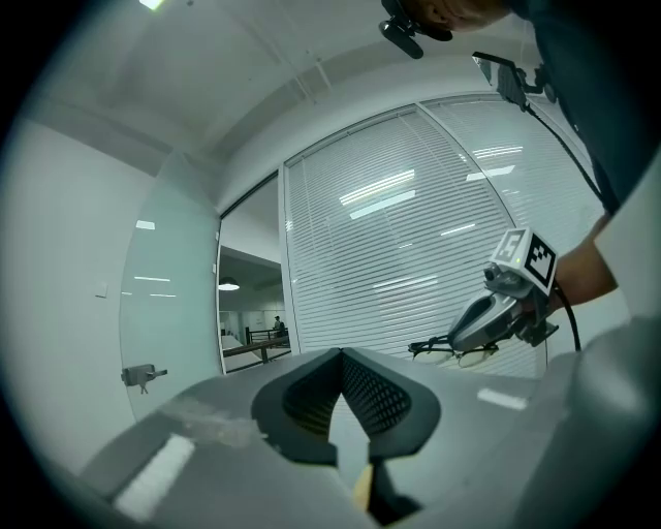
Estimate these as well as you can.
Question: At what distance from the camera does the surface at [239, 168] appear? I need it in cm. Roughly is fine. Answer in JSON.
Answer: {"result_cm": 137}

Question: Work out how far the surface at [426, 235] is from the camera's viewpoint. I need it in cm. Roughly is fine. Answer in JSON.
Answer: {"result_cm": 59}

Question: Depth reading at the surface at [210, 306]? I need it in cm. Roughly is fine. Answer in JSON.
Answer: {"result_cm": 110}

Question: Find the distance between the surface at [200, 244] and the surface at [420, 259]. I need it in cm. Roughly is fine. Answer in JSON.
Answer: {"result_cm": 156}

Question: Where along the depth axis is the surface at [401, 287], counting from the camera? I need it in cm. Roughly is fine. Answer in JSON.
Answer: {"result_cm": 60}

